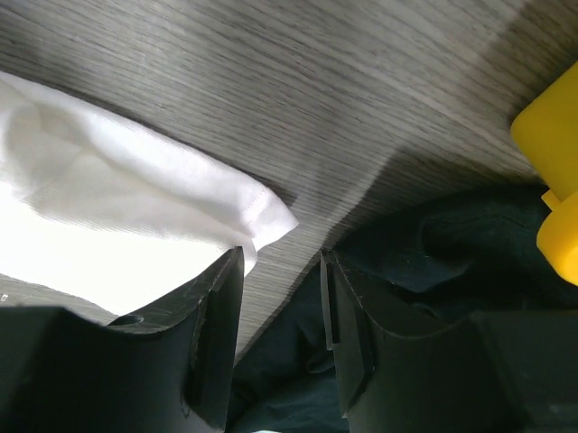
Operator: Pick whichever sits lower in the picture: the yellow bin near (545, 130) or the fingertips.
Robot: The fingertips
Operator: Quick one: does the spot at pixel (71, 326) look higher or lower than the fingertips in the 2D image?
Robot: Lower
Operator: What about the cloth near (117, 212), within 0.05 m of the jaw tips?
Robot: Nope
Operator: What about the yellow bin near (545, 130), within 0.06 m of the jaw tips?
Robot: Nope
